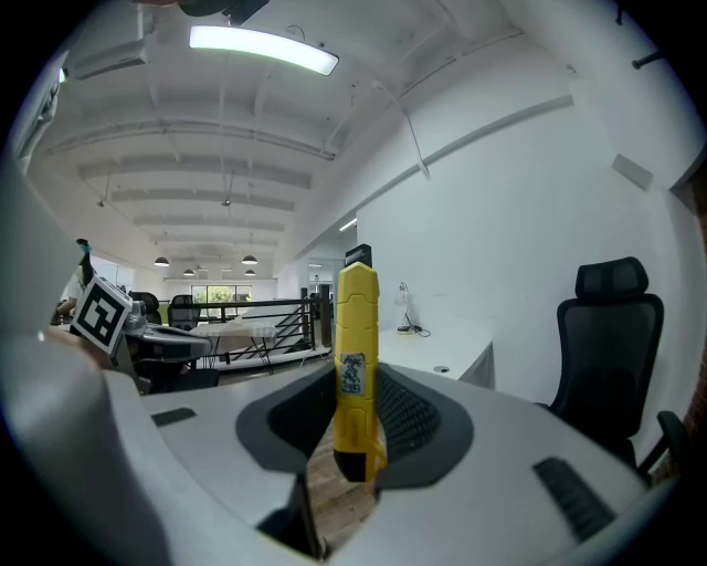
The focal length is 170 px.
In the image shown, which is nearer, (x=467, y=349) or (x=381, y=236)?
(x=467, y=349)

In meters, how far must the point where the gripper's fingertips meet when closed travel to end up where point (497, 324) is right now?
1.134

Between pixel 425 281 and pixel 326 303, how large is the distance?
2125 millimetres

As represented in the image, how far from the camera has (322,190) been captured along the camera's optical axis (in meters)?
2.953

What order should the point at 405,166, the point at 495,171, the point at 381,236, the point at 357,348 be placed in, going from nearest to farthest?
1. the point at 357,348
2. the point at 495,171
3. the point at 405,166
4. the point at 381,236

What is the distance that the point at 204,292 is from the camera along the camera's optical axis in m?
5.400

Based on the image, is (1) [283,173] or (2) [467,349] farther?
(1) [283,173]

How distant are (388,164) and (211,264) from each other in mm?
7389

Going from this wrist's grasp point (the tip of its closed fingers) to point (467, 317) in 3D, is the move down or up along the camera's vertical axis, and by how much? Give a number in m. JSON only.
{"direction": "down", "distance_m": 0.186}

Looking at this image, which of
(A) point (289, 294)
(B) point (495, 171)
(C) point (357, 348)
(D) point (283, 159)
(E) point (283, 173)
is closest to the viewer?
(C) point (357, 348)

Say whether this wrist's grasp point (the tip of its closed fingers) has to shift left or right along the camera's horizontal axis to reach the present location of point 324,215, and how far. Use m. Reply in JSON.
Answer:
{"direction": "left", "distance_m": 0.583}

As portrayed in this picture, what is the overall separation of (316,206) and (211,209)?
3673mm

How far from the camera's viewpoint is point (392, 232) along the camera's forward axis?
1.556 meters

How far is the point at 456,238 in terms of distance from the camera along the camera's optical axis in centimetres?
104.4

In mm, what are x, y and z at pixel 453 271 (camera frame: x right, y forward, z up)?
(674, 1073, 75)

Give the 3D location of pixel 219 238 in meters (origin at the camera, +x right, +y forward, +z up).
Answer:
(-5.354, 5.261, 1.700)

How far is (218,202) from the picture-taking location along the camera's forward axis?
359.0 centimetres

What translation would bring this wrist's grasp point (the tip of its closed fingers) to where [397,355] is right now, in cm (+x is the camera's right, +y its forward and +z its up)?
(22.1, 73.5, -34.2)

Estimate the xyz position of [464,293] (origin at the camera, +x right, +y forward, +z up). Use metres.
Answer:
(0.721, 1.008, -0.077)

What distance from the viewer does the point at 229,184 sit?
9.853 ft

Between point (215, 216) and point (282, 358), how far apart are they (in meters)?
5.117

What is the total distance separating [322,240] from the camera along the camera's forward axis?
324.6cm

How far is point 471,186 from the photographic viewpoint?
3.030 ft

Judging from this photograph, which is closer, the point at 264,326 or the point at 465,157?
the point at 465,157

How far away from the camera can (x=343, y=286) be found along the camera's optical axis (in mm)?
113

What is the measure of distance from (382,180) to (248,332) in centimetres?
227.6

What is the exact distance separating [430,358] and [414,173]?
1.488 m
